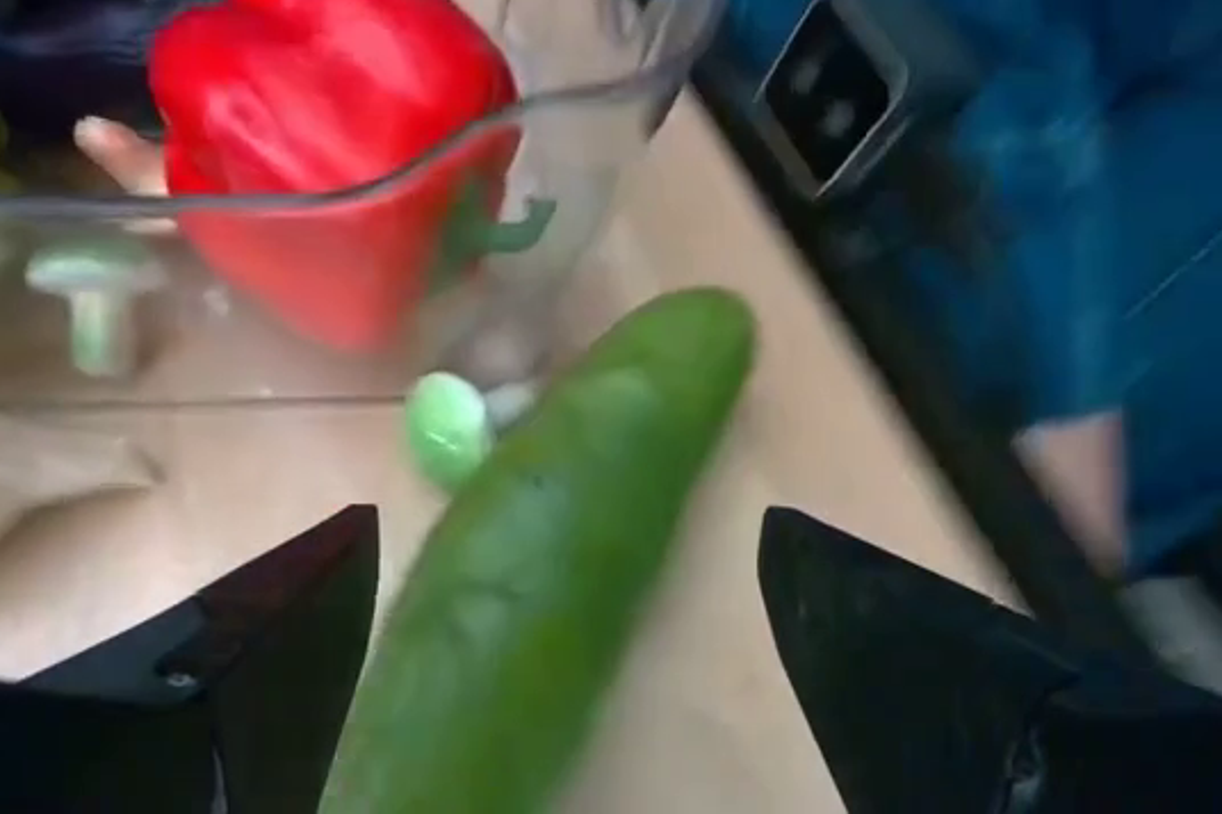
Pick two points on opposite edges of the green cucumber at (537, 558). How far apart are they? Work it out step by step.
True size ≈ 4.4 cm
Endpoints: (443, 516), (645, 606)
Size in the image = √((645 - 443)² + (606 - 516)²) = 221 px
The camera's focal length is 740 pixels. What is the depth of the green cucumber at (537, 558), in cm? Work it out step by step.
Depth = focal length × true size / size in the image = 740 × 4.4 / 221 = 14.7 cm
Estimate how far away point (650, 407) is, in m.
0.155
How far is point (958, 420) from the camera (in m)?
0.202
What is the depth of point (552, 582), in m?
0.137
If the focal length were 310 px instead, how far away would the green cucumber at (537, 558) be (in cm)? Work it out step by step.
Depth = focal length × true size / size in the image = 310 × 4.4 / 221 = 6.2 cm
